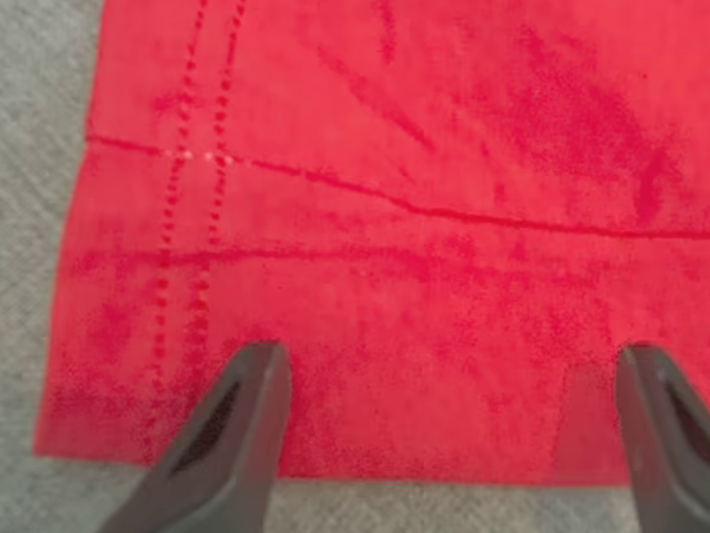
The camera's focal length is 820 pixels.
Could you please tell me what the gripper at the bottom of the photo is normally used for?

Grasping and holding objects

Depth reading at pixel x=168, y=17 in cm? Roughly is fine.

12cm from the camera.

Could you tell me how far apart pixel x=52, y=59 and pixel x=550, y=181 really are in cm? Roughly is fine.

Around 7cm.

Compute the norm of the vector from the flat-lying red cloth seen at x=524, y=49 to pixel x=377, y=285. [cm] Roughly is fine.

That's roughly 4cm.

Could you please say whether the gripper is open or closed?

The gripper is open, with its two fingers spread apart.

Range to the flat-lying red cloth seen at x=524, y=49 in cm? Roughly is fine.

Close to 12cm.

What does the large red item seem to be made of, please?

Soft fabric

